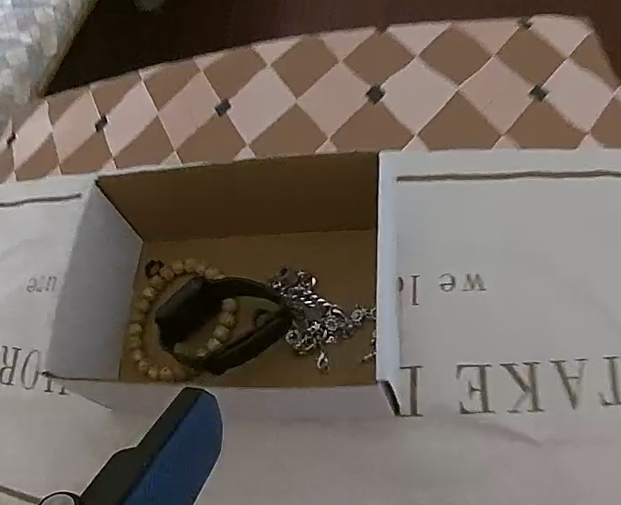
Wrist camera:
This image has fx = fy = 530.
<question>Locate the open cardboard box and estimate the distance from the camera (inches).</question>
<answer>[239, 190], 12.0 inches</answer>
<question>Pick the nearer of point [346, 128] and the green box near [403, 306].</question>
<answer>No green box in this image.</answer>
